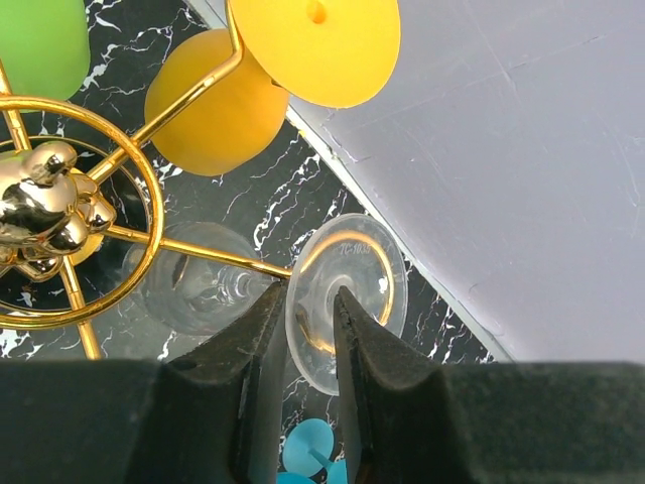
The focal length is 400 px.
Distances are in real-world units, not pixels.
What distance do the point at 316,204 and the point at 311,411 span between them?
0.266m

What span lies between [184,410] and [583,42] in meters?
0.353

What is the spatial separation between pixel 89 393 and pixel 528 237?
50.9 cm

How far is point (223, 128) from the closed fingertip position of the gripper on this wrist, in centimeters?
11.8

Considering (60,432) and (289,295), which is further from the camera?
(289,295)

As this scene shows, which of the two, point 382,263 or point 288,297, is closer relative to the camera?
point 288,297

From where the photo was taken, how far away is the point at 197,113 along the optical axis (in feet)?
0.696

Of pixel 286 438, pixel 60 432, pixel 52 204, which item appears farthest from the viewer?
pixel 52 204

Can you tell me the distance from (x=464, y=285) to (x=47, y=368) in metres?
0.653

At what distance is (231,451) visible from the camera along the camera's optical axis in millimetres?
42

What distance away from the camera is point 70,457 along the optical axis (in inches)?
1.15

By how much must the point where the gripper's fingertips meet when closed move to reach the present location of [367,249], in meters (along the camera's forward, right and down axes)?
(0.016, 0.024, -0.017)

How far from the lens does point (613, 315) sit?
488mm

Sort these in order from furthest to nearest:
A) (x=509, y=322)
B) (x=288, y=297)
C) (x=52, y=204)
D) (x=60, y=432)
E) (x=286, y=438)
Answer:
(x=509, y=322), (x=288, y=297), (x=52, y=204), (x=286, y=438), (x=60, y=432)

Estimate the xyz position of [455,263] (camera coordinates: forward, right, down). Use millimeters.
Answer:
(591, 210, 28)

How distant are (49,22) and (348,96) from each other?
15.1 centimetres

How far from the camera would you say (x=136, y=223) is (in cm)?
37.5

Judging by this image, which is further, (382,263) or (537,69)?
(537,69)

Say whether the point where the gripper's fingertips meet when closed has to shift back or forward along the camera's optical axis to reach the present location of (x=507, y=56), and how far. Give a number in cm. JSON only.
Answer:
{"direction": "forward", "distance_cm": 16.3}

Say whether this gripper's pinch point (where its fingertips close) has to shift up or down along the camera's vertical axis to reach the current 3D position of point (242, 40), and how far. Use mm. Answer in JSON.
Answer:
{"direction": "up", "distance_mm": 89}

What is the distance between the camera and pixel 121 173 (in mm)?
370

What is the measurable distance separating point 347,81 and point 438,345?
1.831ft

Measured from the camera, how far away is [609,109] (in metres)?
0.301

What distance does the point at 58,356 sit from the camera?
0.359 meters

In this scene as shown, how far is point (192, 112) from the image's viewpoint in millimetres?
212

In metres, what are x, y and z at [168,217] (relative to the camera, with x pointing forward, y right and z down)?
(0.409, -0.152, -0.028)

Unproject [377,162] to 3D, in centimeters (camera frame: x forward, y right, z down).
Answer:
(50.6, 8.0, -10.5)
